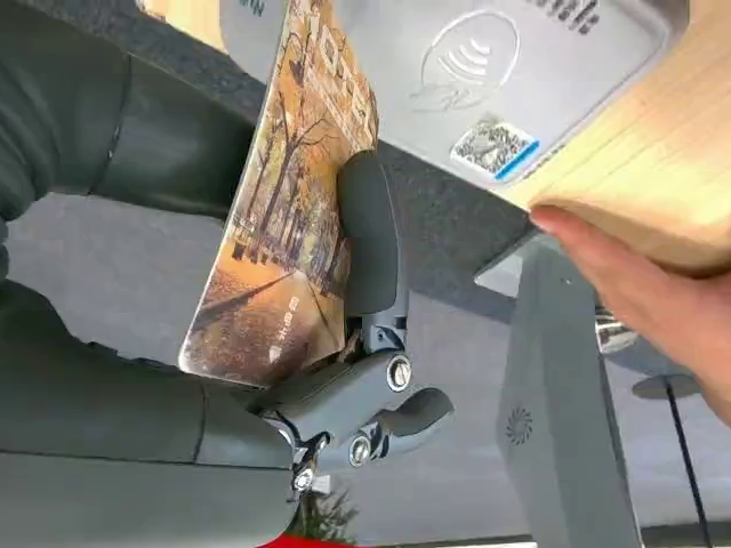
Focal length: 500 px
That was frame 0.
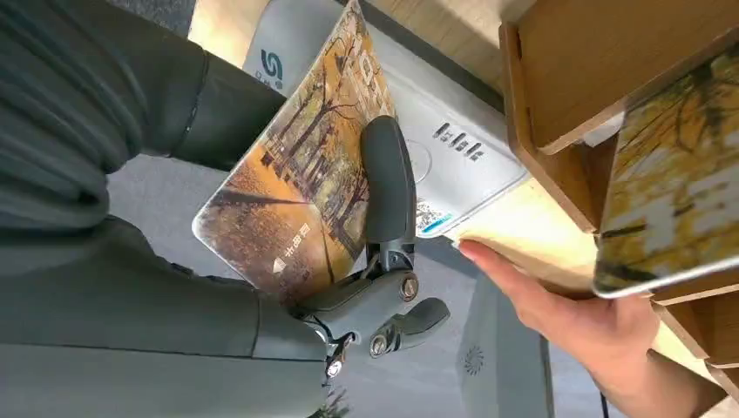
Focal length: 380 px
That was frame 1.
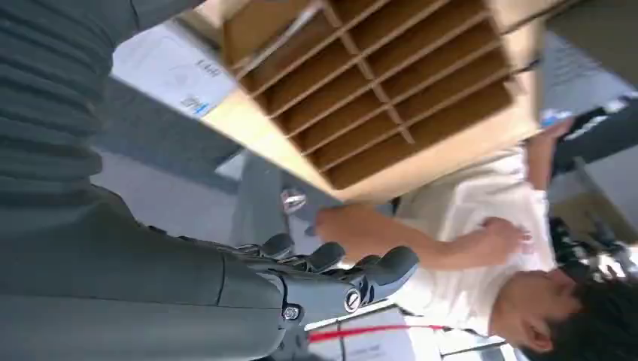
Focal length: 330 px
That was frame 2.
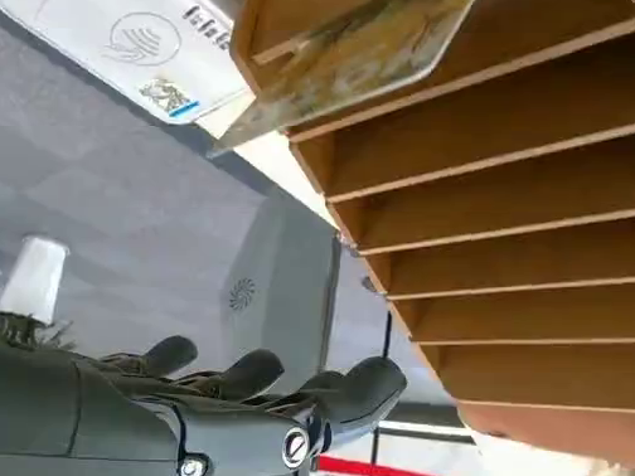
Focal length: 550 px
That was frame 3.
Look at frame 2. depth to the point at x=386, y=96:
307 millimeters.
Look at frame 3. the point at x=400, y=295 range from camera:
211 millimeters.
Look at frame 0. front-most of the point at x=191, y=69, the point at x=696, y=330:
The point at x=696, y=330.
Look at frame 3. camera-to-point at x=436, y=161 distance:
167 millimeters.
